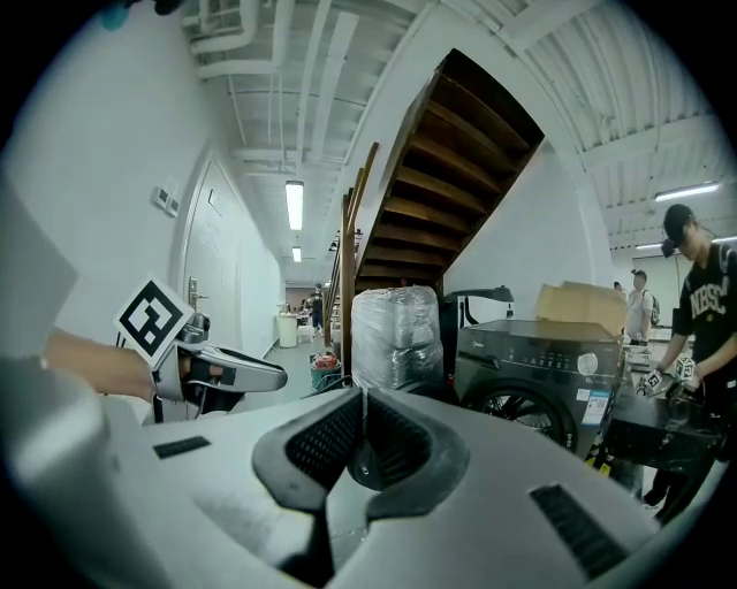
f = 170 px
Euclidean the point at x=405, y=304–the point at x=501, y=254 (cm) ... 126
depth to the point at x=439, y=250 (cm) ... 202
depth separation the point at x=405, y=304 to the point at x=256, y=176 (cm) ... 51
